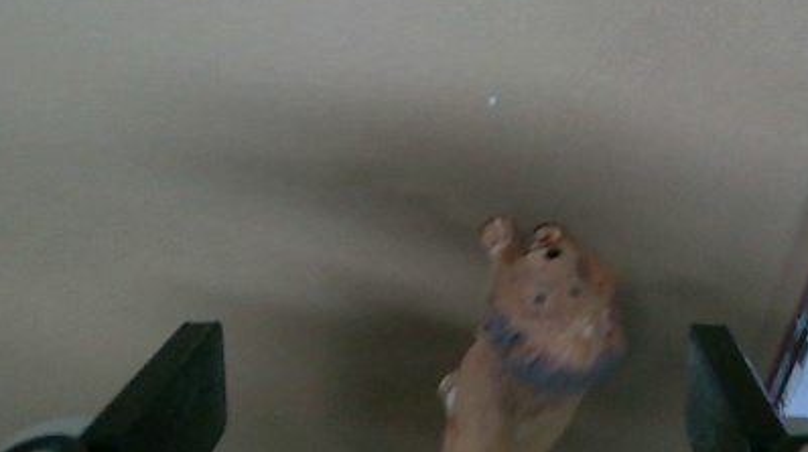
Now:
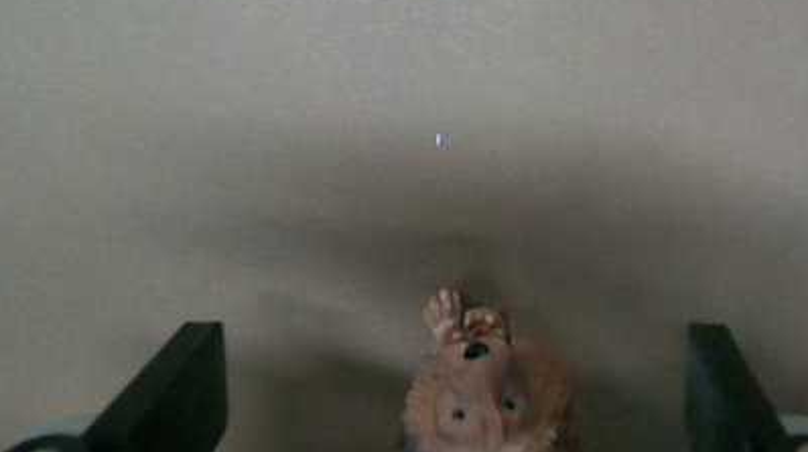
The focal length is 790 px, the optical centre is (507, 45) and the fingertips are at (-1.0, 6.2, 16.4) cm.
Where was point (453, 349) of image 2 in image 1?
[532, 255]
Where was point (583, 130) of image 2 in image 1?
[606, 93]
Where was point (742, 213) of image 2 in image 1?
[729, 157]
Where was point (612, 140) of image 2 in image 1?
[628, 101]
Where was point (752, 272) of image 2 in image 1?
[736, 203]
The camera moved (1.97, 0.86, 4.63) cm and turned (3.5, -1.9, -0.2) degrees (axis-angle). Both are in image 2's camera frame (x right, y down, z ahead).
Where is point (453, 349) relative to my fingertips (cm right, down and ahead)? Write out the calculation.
In image 1: (532, 255)
Lens distortion: small
Without the rotation = (532, 255) rotated by (-3.5, 1.9, 0.2) degrees = (558, 308)
Shift in x = 558 − 453 = 105 px
Pixels from centre = 558 − 507 = 51 px
Depth = (focal length × move right − pixels from centre × move ahead) / shift = (790 × 1.97 − 51 × 4.63) / 105 = (1556.3 − 236.13) / 105 = 1320.17 / 105 = 12.6 cm
Right of the camera = (x − centre x) × depth / focal length = (453 − 507) × 12.6 / 790 = -0.9 cm
Down from the camera = (y − centre y) × depth / focal length = (349 − 45) × 12.6 / 790 = 4.8 cm
From the fingertips = (right, down, depth) − fingertips = (-0.9, 4.8, 12.6) − (-1.0, 6.2, 16.4) = (0.1, -1.4, -3.8) cm
If I closed now, would that point be between the fingertips? maybe
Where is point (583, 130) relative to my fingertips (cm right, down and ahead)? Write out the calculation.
In image 1: (606, 93)
Lens distortion: small
Without the rotation = (606, 93) rotated by (-3.5, 1.9, 0.2) degrees = (633, 142)
Shift in x = 633 − 583 = 50 px
Pixels from centre = 633 − 507 = 126 px
Depth = (focal length × move right − pixels from centre × move ahead) / shift = (790 × 1.97 − 126 × 4.63) / 50 = (1556.3 − 583.38) / 50 = 972.92 / 50 = 19.5 cm
Right of the camera = (x − centre x) × depth / focal length = (583 − 507) × 19.5 / 790 = 1.9 cm
Down from the camera = (y − centre y) × depth / focal length = (130 − 45) × 19.5 / 790 = 2.1 cm
From the fingertips = (right, down, depth) − fingertips = (1.9, 2.1, 19.5) − (-1.0, 6.2, 16.4) = (2.9, -4.1, 3.1) cm
If I closed now, would that point be between the fingertips? no
